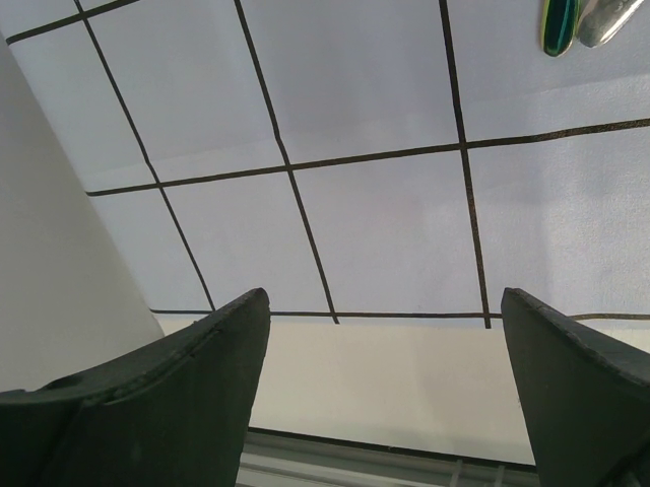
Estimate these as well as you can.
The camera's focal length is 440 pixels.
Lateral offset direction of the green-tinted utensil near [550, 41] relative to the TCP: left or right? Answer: right
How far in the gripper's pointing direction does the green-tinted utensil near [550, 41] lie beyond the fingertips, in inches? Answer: 2.6
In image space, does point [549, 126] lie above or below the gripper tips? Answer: above
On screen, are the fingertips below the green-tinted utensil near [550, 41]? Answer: yes
